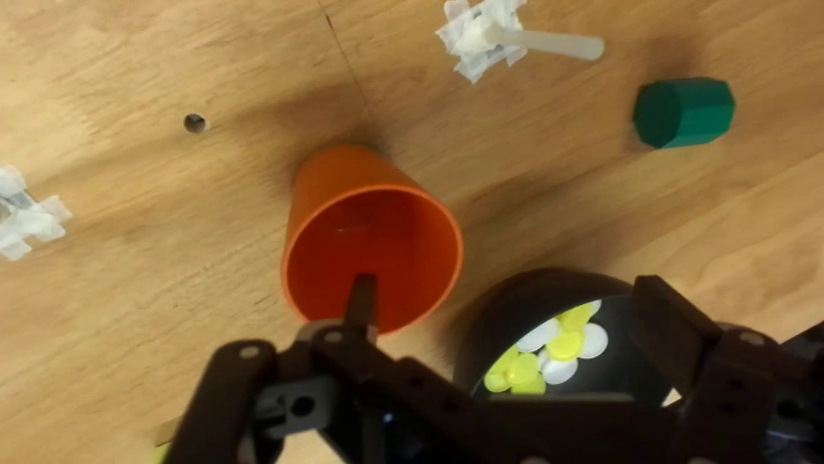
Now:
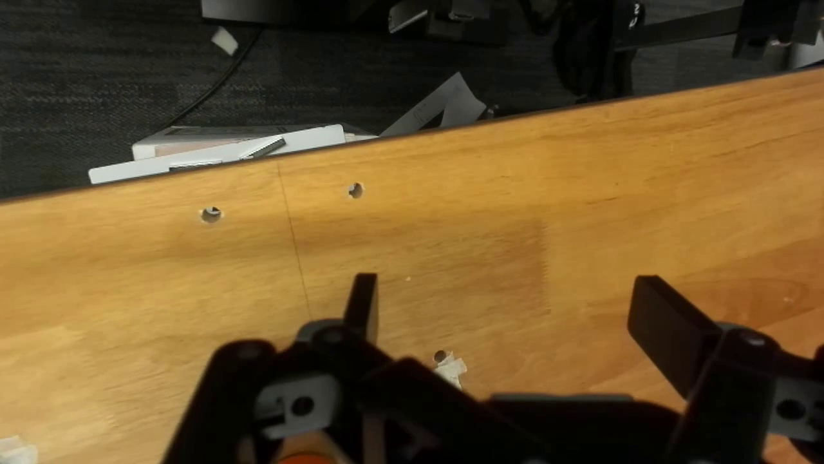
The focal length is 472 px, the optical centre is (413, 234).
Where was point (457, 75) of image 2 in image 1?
out of view
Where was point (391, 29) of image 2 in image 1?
out of view
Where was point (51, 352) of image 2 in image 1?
out of view
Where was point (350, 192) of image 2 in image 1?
out of view
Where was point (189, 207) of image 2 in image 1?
out of view
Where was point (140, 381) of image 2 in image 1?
[97, 63]
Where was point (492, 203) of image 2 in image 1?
out of view
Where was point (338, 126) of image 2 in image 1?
out of view
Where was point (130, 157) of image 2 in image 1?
out of view
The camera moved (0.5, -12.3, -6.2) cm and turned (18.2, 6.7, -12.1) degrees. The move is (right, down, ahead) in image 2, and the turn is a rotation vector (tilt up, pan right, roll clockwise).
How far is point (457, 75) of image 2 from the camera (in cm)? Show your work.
Same point in image 1: out of view, so can't triangulate
Depth ≈ 99.9 cm
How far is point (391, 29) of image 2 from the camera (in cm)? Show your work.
Same point in image 1: out of view, so can't triangulate
Depth ≈ 92.6 cm
